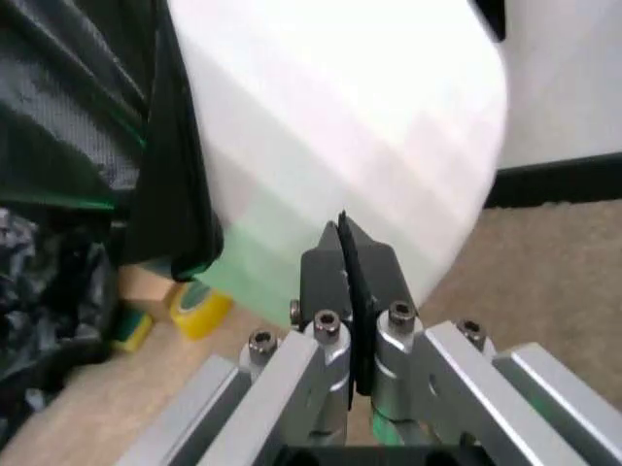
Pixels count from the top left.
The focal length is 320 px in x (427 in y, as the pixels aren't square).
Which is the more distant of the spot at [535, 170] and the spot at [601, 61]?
the spot at [535, 170]
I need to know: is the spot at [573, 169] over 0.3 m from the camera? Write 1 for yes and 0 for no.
1
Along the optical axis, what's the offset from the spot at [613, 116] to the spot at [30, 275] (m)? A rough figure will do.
about 0.31 m
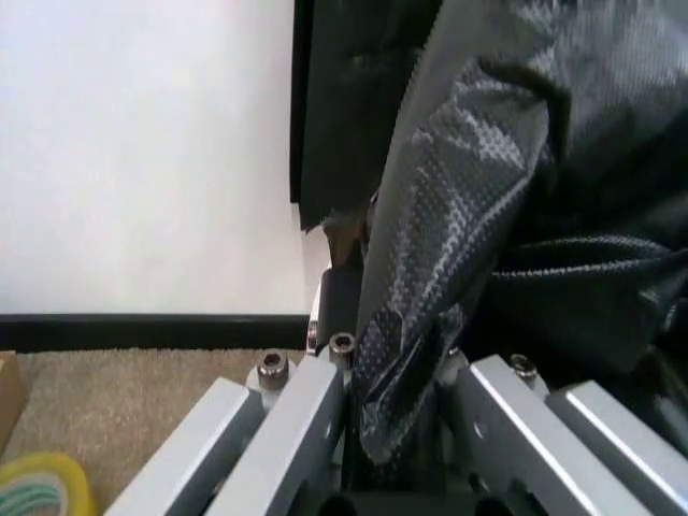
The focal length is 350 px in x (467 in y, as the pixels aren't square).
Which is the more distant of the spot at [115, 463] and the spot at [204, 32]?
the spot at [115, 463]
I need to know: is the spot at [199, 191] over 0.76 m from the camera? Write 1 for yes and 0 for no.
0
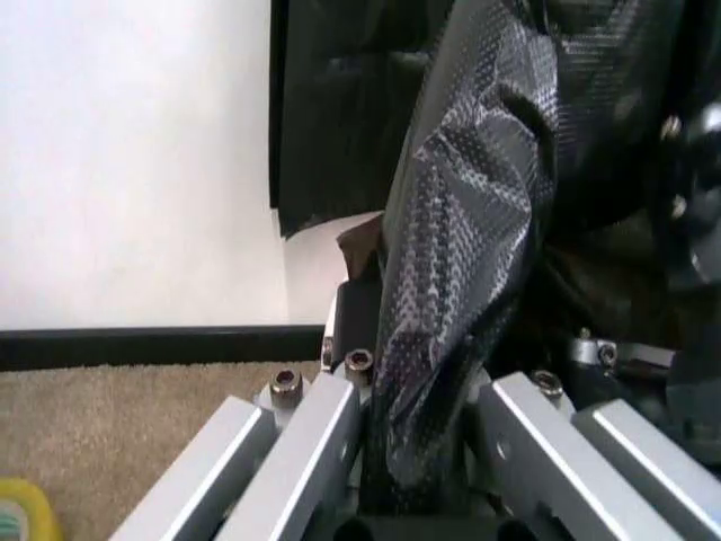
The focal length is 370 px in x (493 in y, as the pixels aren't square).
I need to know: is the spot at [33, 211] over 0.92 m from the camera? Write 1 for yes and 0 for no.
0
